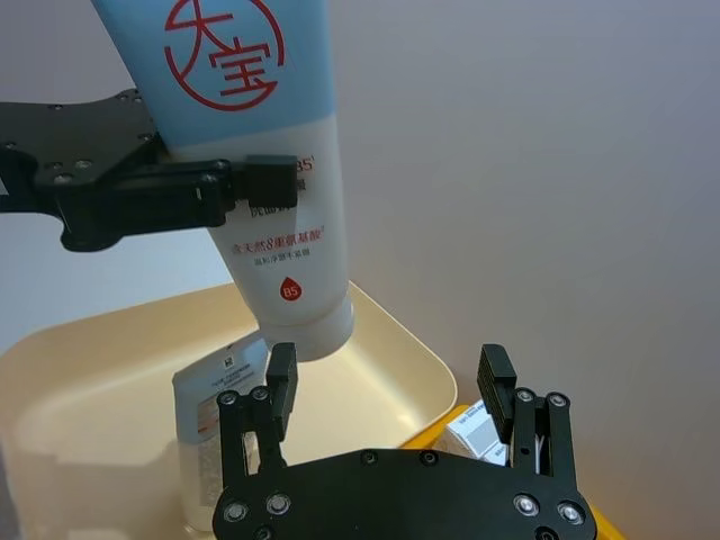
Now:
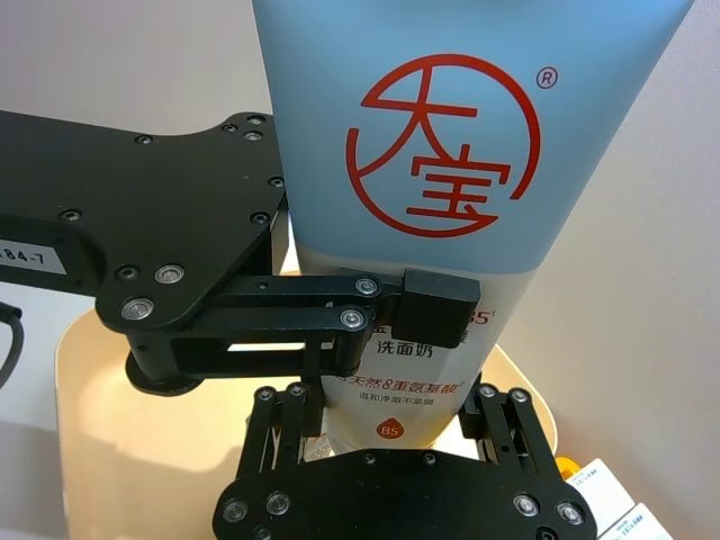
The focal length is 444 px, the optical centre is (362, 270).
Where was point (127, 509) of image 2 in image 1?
[73, 508]
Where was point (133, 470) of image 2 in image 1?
[76, 475]
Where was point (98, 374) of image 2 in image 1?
[33, 394]
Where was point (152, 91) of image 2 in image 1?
hidden
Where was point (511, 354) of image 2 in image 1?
[414, 329]
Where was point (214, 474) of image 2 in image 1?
[157, 466]
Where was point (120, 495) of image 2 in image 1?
[65, 497]
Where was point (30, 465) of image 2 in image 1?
out of view
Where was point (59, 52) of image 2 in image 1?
out of view
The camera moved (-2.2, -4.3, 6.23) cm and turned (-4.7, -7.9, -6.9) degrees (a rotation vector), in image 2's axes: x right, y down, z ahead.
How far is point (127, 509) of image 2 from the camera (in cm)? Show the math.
Same point in image 1: (73, 508)
Lens distortion: small
With the camera's turn undone = (73, 508) rotated by (4.7, 7.9, 6.9) degrees = (141, 419)
Parallax in y = 419 - 509 = -90 px
Pixels from centre = 419 - 270 = 149 px
Depth = (focal length * move down - pixels from centre * move ahead) / parallax = (444 * (-4.3) - 149 * 6.23) / (-90) = (-1909.2 - 928.27) / (-90) = -2837.47 / (-90) = 31.5 cm
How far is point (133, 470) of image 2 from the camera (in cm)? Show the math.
Same point in image 1: (76, 475)
Lens distortion: small
With the camera's turn undone = (76, 475) rotated by (4.7, 7.9, 6.9) degrees = (145, 391)
Parallax in y = 391 - 470 = -79 px
Pixels from centre = 391 - 270 = 121 px
Depth = (focal length * move down - pixels from centre * move ahead) / parallax = (444 * (-4.3) - 121 * 6.23) / (-79) = (-1909.2 - 753.83) / (-79) = -2663.03 / (-79) = 33.7 cm
